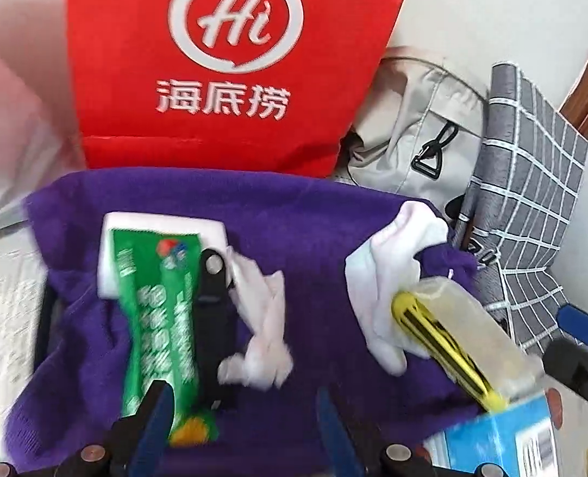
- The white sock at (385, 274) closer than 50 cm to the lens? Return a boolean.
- True
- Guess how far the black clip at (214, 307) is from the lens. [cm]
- Estimated at 18.7 cm.
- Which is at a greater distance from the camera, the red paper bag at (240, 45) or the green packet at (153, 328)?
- The red paper bag is further.
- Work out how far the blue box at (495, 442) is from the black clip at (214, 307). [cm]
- Straight line: 20.4 cm.
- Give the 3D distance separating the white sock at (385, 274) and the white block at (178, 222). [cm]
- It's about 14.0 cm.
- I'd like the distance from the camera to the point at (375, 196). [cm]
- Somewhere near 30.8 cm.
